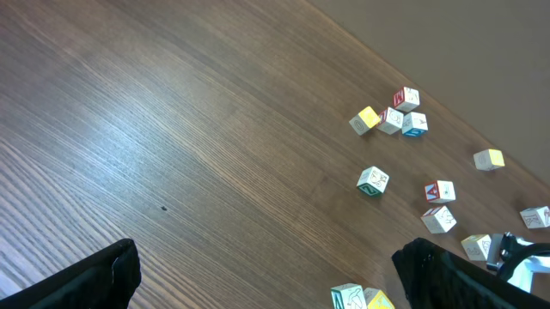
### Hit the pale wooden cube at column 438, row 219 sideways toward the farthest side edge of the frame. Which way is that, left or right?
left

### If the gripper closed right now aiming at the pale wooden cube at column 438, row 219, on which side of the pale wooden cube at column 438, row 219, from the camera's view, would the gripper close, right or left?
left

